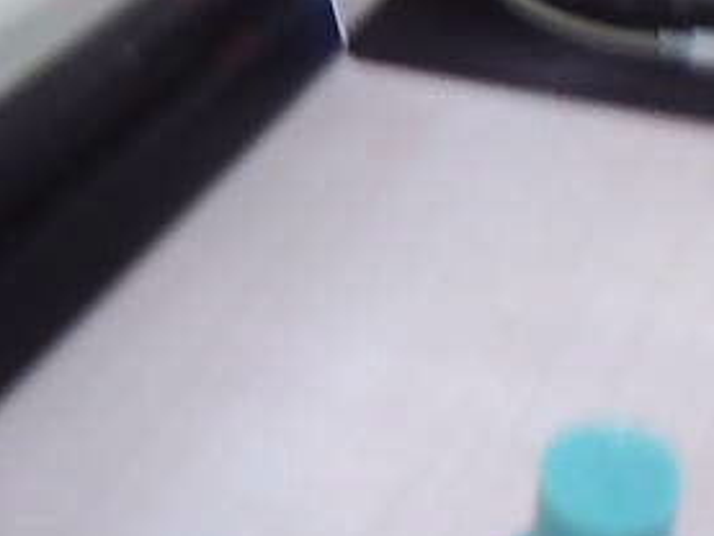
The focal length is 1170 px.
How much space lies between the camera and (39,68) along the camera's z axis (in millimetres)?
339

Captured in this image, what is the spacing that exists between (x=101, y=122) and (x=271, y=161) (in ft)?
0.193

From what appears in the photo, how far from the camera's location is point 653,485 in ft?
0.391

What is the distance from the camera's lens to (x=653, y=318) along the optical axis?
12.26 inches

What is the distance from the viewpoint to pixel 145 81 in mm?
359

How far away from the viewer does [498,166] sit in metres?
0.375

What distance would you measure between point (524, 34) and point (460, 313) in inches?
6.13

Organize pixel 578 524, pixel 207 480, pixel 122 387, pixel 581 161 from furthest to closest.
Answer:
1. pixel 581 161
2. pixel 122 387
3. pixel 207 480
4. pixel 578 524

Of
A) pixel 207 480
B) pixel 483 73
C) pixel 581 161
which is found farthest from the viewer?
pixel 483 73

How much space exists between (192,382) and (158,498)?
0.040 metres

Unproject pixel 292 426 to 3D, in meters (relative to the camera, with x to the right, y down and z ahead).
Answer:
(-0.016, 0.039, 0.285)

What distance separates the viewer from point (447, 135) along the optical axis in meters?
0.390

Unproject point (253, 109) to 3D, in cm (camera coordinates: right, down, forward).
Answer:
(-3.4, -5.1, 39.3)

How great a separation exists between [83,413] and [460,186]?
0.139 meters

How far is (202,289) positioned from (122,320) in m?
0.024

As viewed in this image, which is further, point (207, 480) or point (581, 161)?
point (581, 161)

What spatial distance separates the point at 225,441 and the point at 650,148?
0.178 meters

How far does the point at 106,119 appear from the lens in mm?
347

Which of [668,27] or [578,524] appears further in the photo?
[668,27]

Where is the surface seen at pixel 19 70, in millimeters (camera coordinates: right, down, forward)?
(-93, -54, 335)

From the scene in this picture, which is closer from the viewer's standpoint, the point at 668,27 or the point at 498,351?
the point at 498,351

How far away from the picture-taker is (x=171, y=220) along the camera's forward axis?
357mm

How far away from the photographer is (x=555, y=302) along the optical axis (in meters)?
0.318
